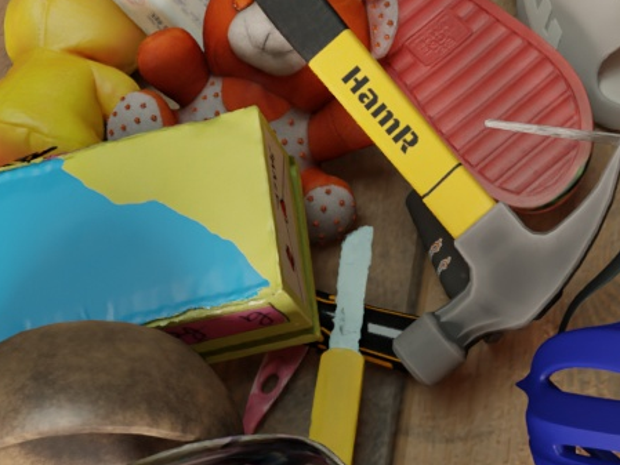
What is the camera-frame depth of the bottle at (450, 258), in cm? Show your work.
Edges: (408, 193), (490, 340)
Real span across the view ≈ 10.2 cm
Span in the image = √((490 − 408)² + (340 − 193)²) = 168 px
Focal length ≈ 1270 px
Depth = focal length × real span / span in the image = 1270 × 10.2 / 168 = 77.1 cm
